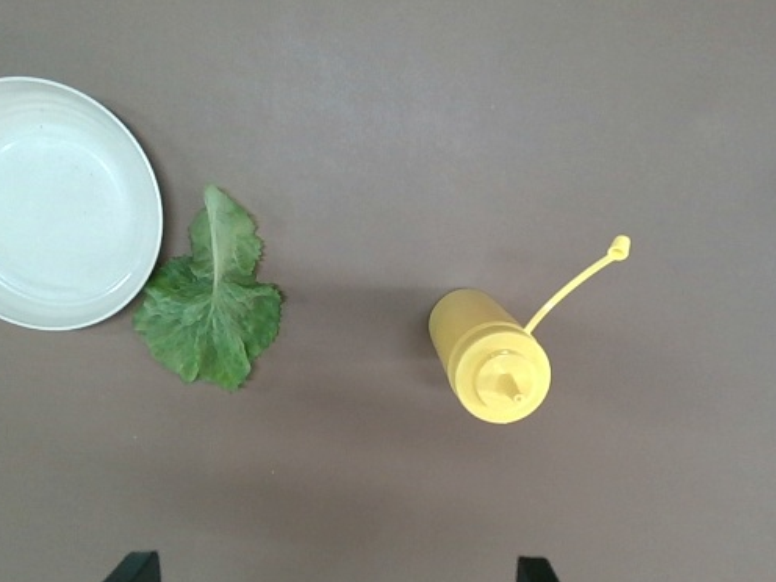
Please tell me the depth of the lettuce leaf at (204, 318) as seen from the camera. Roughly 51.8 centimeters from the viewpoint.
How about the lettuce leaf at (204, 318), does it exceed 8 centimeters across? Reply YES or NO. YES
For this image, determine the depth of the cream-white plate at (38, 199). It's roughly 50.0 centimeters from the lens.
